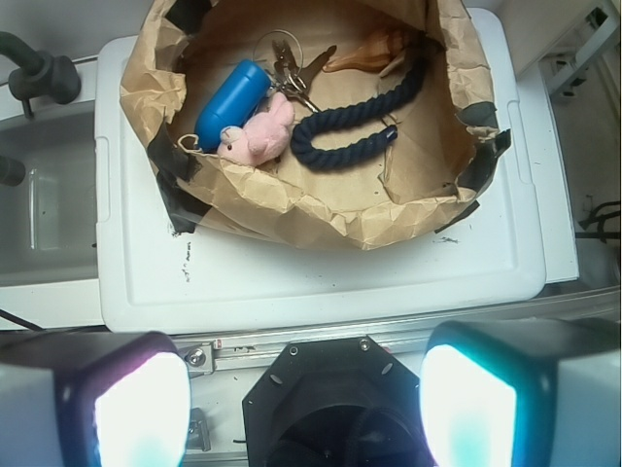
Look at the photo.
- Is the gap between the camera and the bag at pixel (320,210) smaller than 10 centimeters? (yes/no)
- no
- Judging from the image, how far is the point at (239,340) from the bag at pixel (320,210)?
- I'd say 157 millimeters.
